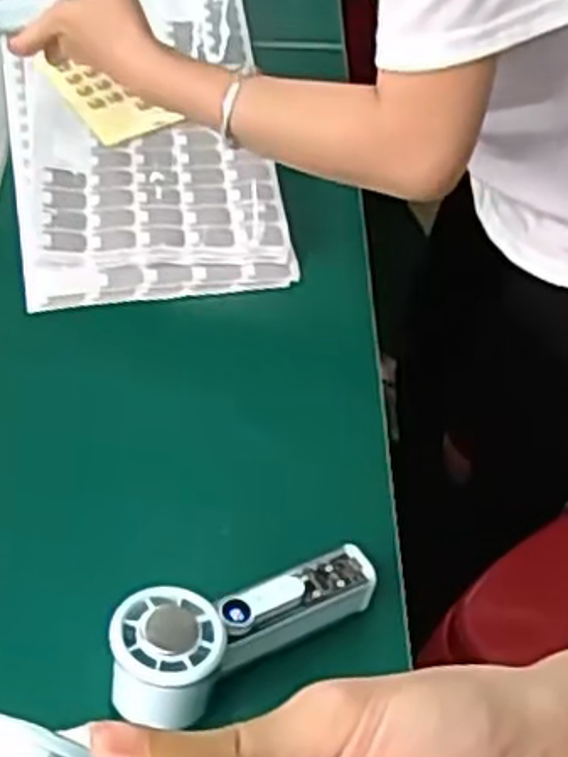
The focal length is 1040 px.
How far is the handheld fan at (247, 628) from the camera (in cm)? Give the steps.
Opposite edges: (109, 650), (375, 591)
Physical size ≈ 14.2 cm
Size in pixels = √((375 − 109)² + (650 − 591)²) = 272 px
Distance = focal length × physical size ÷ size in pixels = 1040 × 14.2 ÷ 272 = 54.3 cm
